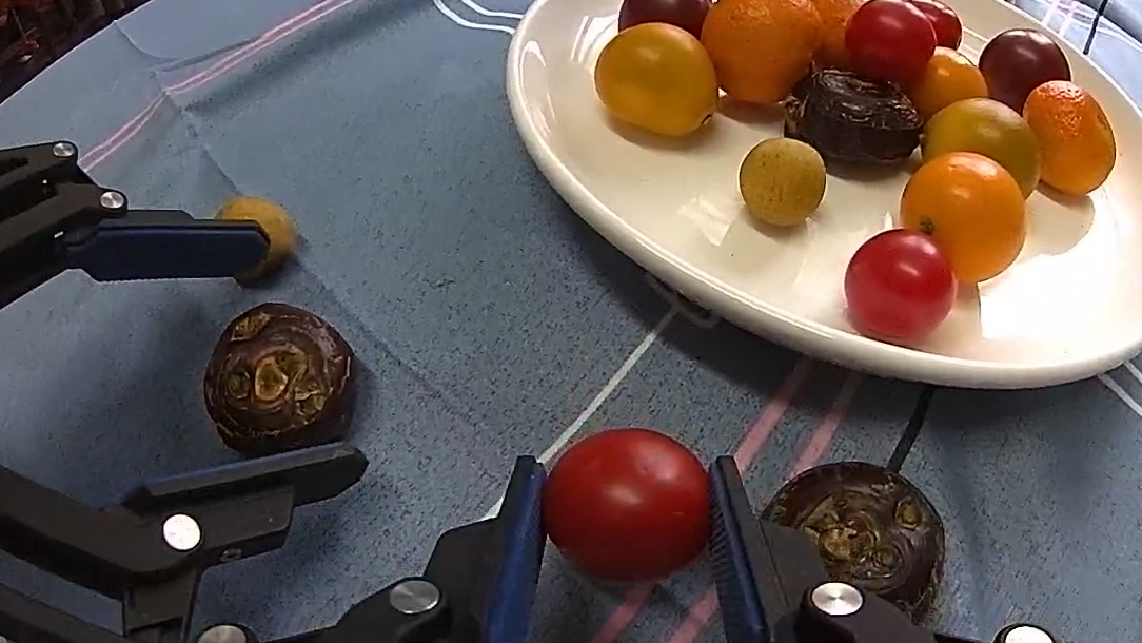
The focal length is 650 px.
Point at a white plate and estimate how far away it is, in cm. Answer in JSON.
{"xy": [1141, 249], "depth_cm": 17.1}
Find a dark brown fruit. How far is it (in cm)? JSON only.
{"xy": [279, 377], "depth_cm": 14.3}
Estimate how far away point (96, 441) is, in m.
0.15
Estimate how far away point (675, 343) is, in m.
0.17
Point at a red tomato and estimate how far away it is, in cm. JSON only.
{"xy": [627, 518], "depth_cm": 10.6}
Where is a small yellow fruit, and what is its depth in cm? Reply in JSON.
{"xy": [280, 226], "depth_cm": 18.1}
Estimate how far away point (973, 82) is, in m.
0.20
